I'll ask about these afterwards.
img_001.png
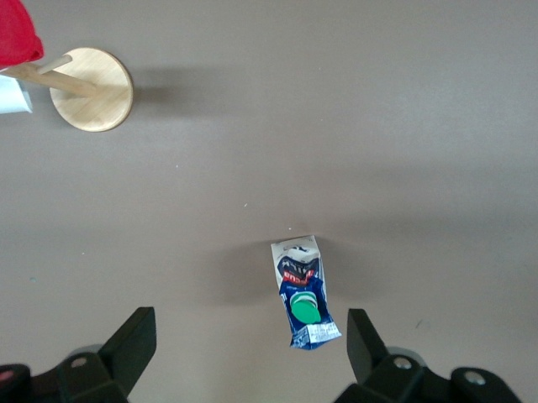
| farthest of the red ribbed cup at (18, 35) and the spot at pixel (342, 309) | The spot at pixel (342, 309) |
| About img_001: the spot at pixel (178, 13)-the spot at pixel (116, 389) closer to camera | The spot at pixel (116, 389) |
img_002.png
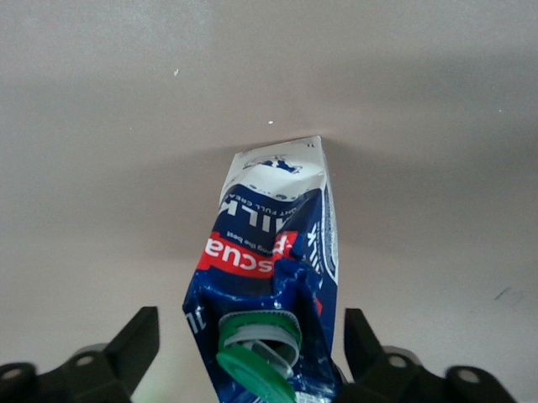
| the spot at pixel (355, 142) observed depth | 0.277 meters |
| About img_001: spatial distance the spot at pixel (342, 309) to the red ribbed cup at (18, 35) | 0.570 meters |
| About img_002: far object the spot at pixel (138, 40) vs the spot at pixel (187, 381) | The spot at pixel (187, 381) |
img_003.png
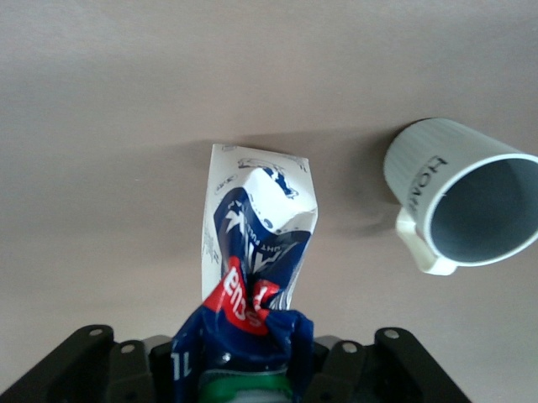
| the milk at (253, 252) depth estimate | 0.140 meters |
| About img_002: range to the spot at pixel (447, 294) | 0.345 meters |
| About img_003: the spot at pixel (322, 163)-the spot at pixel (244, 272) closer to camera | The spot at pixel (244, 272) |
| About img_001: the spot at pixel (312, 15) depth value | 0.494 meters |
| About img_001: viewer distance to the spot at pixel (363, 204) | 0.551 meters |
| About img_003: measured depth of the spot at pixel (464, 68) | 0.249 meters |
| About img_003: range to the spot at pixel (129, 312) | 0.373 meters |
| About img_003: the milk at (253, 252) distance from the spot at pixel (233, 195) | 0.032 meters |
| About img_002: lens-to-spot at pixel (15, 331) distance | 0.417 meters |
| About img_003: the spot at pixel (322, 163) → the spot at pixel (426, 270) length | 0.120 meters |
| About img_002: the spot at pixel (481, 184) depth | 0.287 meters |
